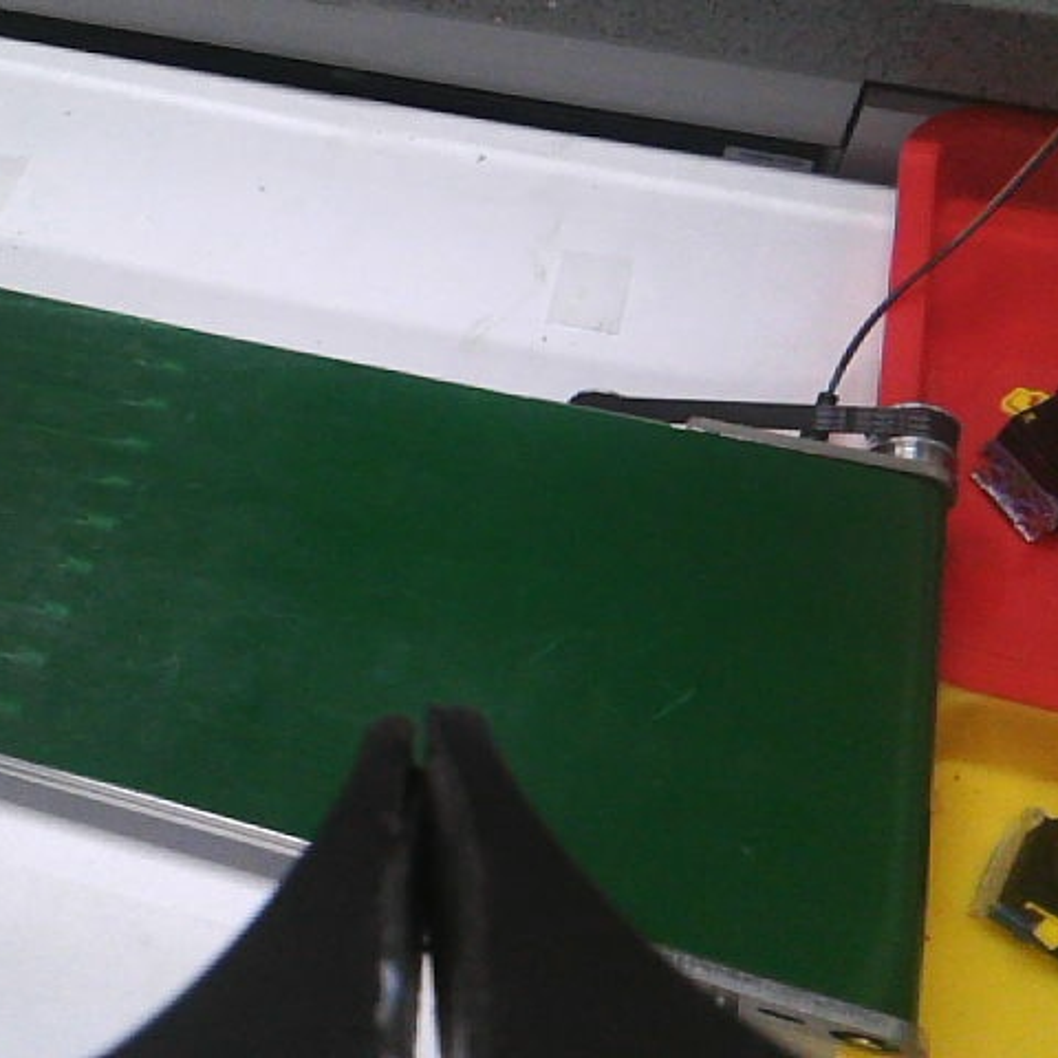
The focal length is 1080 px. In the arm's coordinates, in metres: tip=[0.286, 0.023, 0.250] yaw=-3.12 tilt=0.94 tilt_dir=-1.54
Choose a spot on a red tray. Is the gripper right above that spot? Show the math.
Red tray: pixel (1017, 395)
Spot straight below the gripper: (460, 1026)
Gap right in the image ≈ 0.195 m
Gap up in the image ≈ 0.195 m
Image right, in the arm's axes = (cos(yaw), sin(yaw)) = (cos(-3.12), sin(-3.12)) = (-1.000, -0.022)
Image up, in the arm's axes = (-sin(yaw), cos(yaw)) = (0.022, -1.000)
Move = gap right × image right + gap up × image up = 0.195 × (-1.000, -0.022) + 0.195 × (0.022, -1.000) = (-0.191, -0.199) m
Goal = tip + move = (0.286, 0.023) + (-0.191, -0.199) = (0.095, -0.176) m
Distance to move = √((-0.191)² + (-0.199)²) = 0.276 m
Lined up (within 0.02 m)? 0.276 ≥ 0.02, so no
